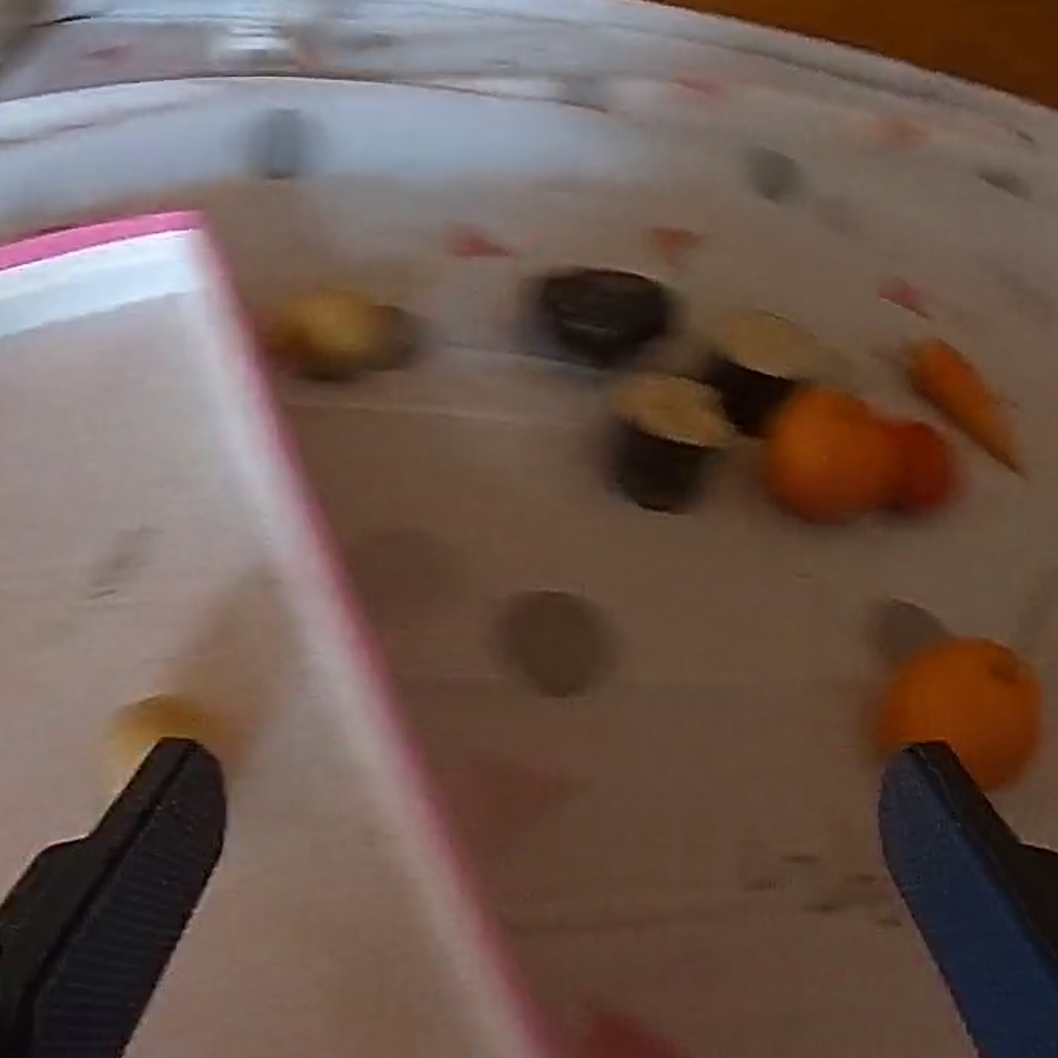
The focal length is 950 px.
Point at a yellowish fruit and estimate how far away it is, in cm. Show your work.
Position in the image: (329, 335)
Edges: (328, 288), (346, 380)
Span in pixels = sqrt((346 - 328)^2 + (380 - 288)^2) = 94 px
True span: about 2.8 cm
Depth = focal length * true span / span in pixels = 950 * 2.8 / 94 = 28.3 cm
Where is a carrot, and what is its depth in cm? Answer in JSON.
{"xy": [963, 393], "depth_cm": 32.5}
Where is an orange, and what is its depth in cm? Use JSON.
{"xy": [958, 714], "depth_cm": 20.6}
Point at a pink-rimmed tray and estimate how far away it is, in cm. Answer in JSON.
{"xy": [312, 536], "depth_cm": 20.3}
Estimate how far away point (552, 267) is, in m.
0.34
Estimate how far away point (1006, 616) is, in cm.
26.8
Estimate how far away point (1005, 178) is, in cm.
44.2
